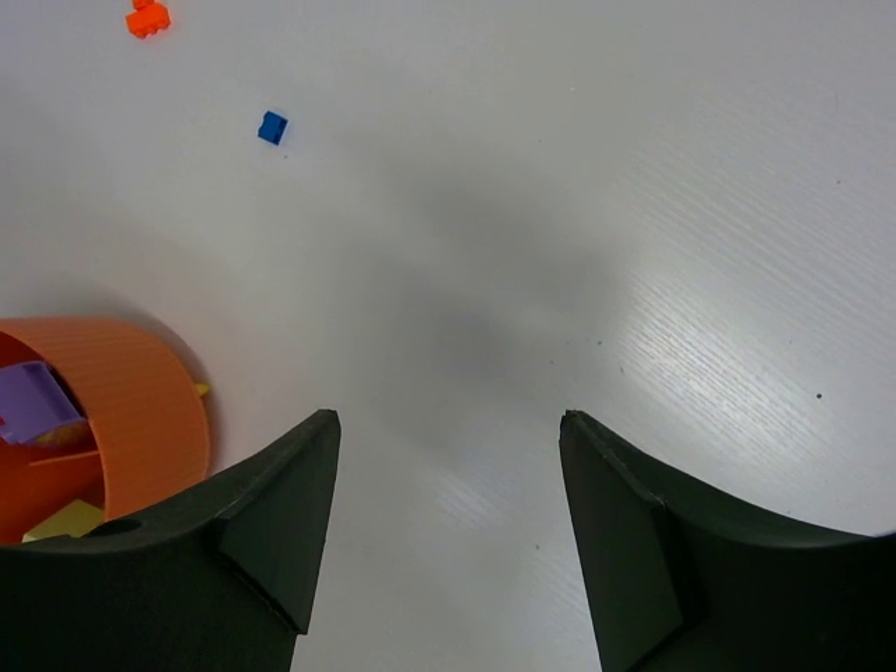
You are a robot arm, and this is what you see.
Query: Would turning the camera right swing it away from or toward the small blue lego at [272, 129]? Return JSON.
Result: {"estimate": "away from"}
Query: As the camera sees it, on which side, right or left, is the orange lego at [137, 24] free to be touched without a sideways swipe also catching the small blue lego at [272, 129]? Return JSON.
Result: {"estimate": "left"}
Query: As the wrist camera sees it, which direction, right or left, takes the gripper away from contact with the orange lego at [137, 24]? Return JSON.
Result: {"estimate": "right"}
